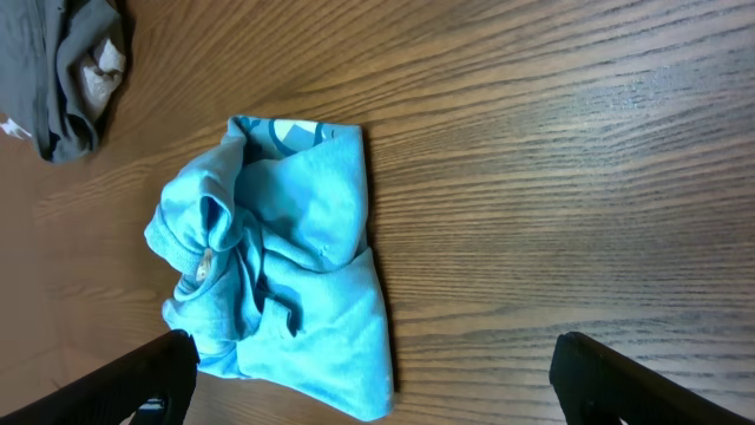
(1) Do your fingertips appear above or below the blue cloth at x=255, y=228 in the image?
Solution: The fingertips appear below the blue cloth at x=255, y=228 in the image.
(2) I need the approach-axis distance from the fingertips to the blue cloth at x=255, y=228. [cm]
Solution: Roughly 17.5 centimetres ahead of the tips.
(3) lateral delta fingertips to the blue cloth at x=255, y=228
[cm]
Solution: From here, 8.7 centimetres to the left.
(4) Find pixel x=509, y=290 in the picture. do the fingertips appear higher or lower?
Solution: In the picture, the fingertips appear lower than pixel x=509, y=290.
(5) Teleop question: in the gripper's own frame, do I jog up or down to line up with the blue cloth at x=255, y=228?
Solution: The gripper should go down.
